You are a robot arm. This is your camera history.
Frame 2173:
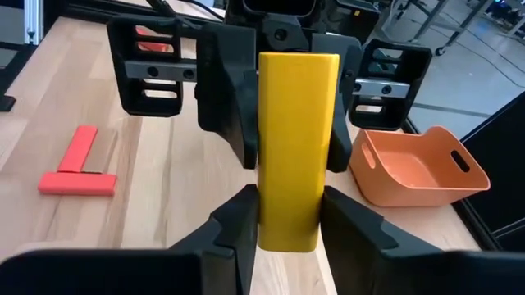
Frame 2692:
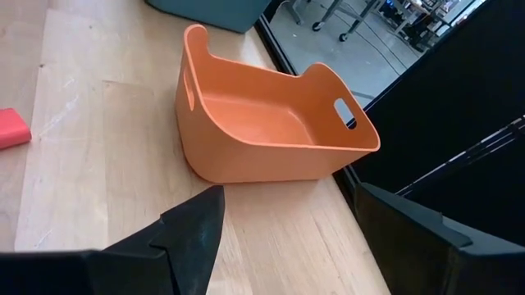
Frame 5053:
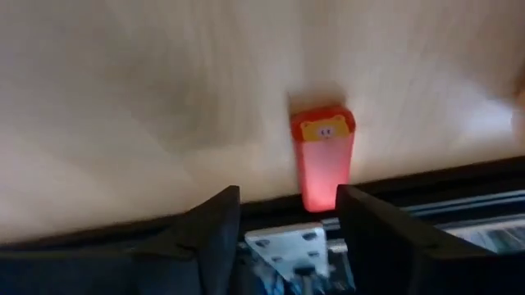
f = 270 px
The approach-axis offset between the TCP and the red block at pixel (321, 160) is 0.5 centimeters.
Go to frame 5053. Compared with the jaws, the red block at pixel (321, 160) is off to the right.
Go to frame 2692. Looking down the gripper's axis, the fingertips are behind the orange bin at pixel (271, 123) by 23.3 centimeters.
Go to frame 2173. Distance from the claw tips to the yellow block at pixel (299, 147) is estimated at 2.7 centimeters.
